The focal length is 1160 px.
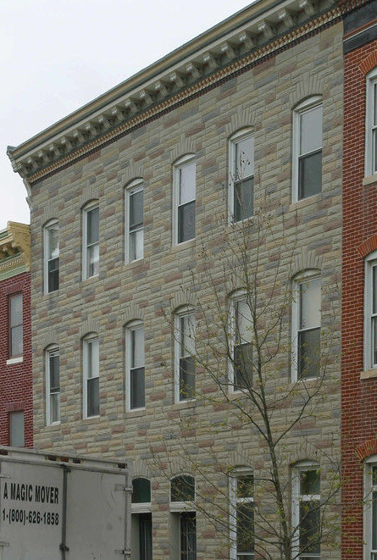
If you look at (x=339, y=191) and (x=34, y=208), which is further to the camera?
(x=34, y=208)

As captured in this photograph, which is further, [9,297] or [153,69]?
[9,297]

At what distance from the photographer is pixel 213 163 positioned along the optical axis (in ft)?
79.4

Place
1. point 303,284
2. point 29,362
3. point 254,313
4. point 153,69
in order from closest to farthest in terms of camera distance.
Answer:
point 254,313, point 303,284, point 153,69, point 29,362

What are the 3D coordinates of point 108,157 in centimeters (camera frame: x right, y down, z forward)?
(-191, -294, 2784)

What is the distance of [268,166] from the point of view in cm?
2266

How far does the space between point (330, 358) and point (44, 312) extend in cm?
1143

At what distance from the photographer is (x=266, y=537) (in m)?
21.7

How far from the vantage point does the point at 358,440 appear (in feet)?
64.6

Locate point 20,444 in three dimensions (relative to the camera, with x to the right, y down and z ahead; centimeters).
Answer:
(-457, 447, 3136)

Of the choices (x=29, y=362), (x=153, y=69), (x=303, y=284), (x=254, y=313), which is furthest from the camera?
(x=29, y=362)

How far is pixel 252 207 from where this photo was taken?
23.2 meters

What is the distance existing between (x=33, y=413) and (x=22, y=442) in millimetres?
1299

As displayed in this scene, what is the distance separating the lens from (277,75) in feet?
74.4

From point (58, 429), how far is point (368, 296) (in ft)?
38.2

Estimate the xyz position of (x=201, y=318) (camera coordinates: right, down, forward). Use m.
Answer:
(0.26, 0.78, 23.77)

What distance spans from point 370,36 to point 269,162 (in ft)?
10.9

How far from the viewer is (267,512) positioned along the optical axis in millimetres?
21546

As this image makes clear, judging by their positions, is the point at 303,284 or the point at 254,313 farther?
the point at 303,284

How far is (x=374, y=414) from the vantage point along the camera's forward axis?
766 inches

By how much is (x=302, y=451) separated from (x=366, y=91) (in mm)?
6516

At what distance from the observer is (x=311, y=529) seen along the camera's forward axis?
19408 millimetres

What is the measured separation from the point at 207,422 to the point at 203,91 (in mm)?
6986
